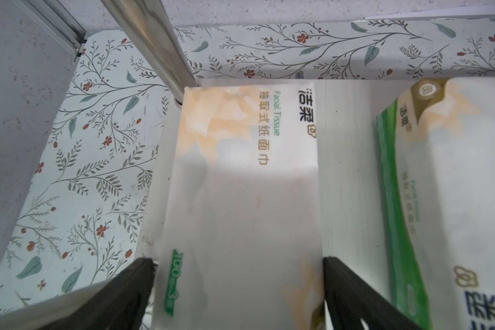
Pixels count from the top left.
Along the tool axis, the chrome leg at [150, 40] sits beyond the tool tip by 8.4 centimeters.
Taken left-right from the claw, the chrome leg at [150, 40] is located 6.1 centimeters to the left.
